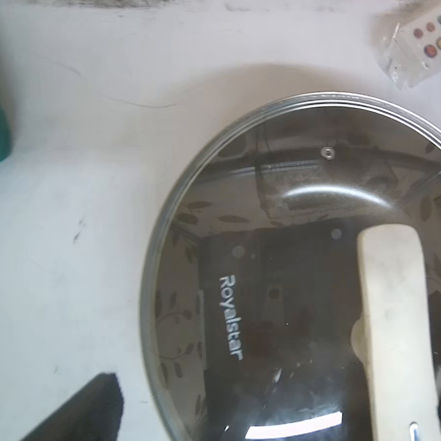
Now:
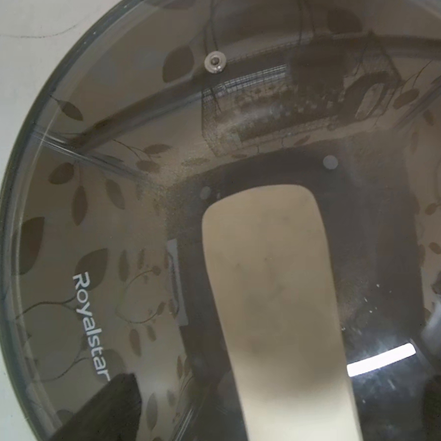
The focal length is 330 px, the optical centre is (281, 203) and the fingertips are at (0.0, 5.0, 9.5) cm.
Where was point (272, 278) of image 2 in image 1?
[399, 272]
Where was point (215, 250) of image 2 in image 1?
[369, 253]
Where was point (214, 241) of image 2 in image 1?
[369, 247]
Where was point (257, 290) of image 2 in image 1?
[391, 279]
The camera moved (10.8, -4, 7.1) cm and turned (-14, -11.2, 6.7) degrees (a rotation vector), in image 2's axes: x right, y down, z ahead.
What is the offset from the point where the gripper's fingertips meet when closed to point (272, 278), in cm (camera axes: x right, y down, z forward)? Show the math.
Same point in image 1: (399, 272)
Lens distortion: small
With the camera's turn undone = (399, 272) rotated by (14, 11.2, -6.7) degrees = (479, 174)
Disparity in x = 479 - 272 = 207 px
Pixels from centre = 479 - 281 = 198 px
Depth = (focal length * move right - pixels from centre * move ahead) / disparity = (330 * 10.8 - 198 * 7.1) / 207 = (3564 - 1405.8) / 207 = 2158.2 / 207 = 10.4 cm
Right of the camera ≈ -0.3 cm
Down from the camera ≈ 2.2 cm
Offset = (right, down, depth) - fingertips = (-0.3, 2.2, 10.4) - (0.0, 5.0, 9.5) = (-0.3, -2.8, 0.9) cm
Between the fingers? no
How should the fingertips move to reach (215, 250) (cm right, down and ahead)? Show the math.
Same point in image 1: (369, 253)
Lens distortion: small
With the camera's turn undone = (369, 253) rotated by (14, 11.2, -6.7) degrees = (443, 157)
Disparity in x = 443 - 215 = 228 px
Pixels from centre = 443 - 281 = 162 px
Depth = (focal length * move right - pixels from centre * move ahead) / disparity = (330 * 10.8 - 162 * 7.1) / 228 = (3564 - 1150.2) / 228 = 2413.8 / 228 = 10.6 cm
Right of the camera = (x - centre x) * depth / focal length = (215 - 281) * 10.6 / 330 = -2.1 cm
Down from the camera = (y - centre y) * depth / focal length = (250 - 203) * 10.6 / 330 = 1.5 cm
Offset = (right, down, depth) - fingertips = (-2.1, 1.5, 10.6) - (0.0, 5.0, 9.5) = (-2.1, -3.5, 1.1) cm
Between the fingers? no
